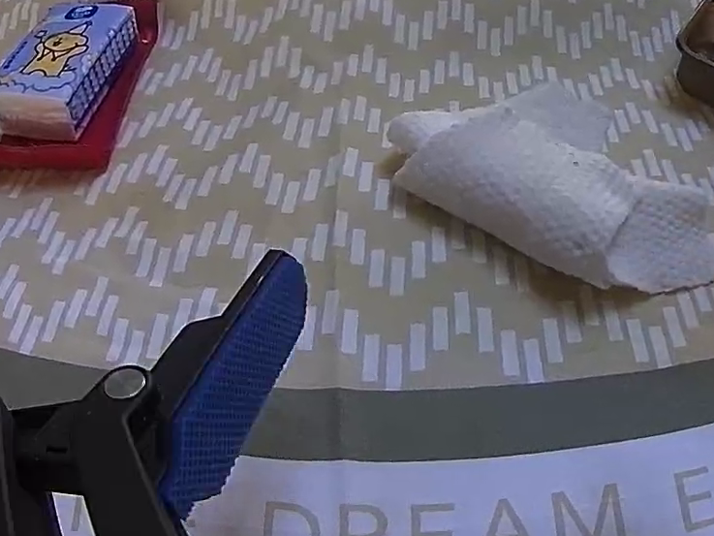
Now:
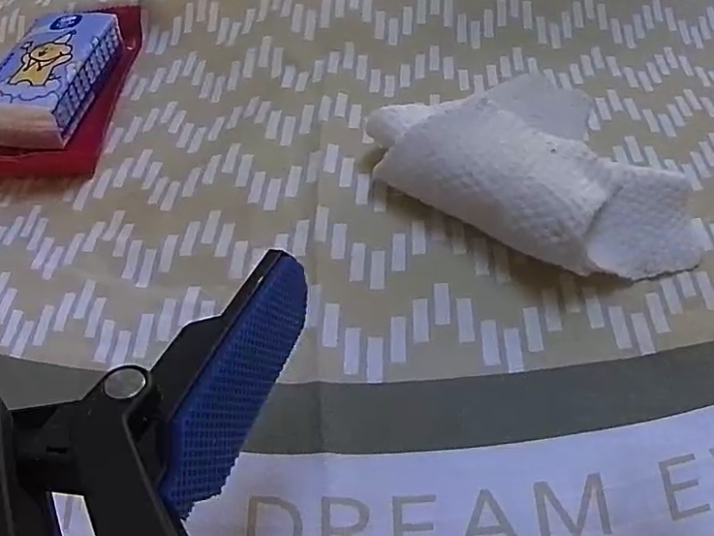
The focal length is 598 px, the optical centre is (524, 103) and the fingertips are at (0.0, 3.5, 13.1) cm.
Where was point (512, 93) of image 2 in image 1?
[533, 103]
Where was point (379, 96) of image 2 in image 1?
[398, 101]
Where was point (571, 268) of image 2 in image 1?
[591, 280]
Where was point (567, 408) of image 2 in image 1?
[584, 419]
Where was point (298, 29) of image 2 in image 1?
[317, 30]
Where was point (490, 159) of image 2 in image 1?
[514, 170]
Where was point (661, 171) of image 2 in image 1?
[679, 185]
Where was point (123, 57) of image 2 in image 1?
[138, 51]
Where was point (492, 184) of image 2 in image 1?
[516, 195]
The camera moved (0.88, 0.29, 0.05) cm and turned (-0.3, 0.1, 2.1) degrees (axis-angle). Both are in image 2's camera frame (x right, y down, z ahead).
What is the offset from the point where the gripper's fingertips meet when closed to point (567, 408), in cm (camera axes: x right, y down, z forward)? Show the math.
Same point in image 1: (584, 419)
Lens distortion: too large to triangulate
Estimated depth ≈ 16.4 cm
Right of the camera ≈ 1.3 cm
Down from the camera ≈ 9.3 cm
Offset = (right, down, depth) − fingertips = (1.3, 9.3, 16.4) − (0.0, 3.5, 13.1) = (1.3, 5.8, 3.3) cm
Between the fingers? no
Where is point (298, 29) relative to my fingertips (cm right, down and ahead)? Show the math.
Same point in image 1: (317, 30)
Lens distortion: too large to triangulate
Estimated depth ≈ 30.7 cm
Right of the camera ≈ -12.3 cm
Down from the camera ≈ -4.0 cm
Offset = (right, down, depth) − fingertips = (-12.3, -4.0, 30.7) − (0.0, 3.5, 13.1) = (-12.3, -7.5, 17.6) cm
Between the fingers? no
